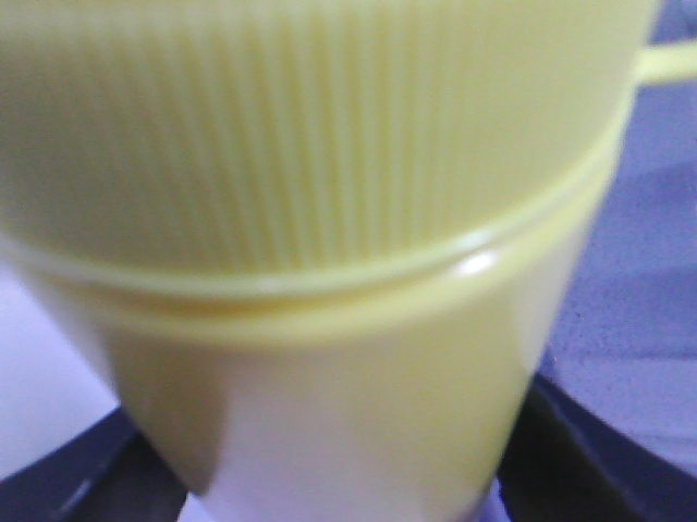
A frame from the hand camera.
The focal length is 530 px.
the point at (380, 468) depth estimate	6.4 centimeters
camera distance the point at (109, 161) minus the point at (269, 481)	-2.1 centimeters
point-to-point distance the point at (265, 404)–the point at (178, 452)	2.2 centimeters
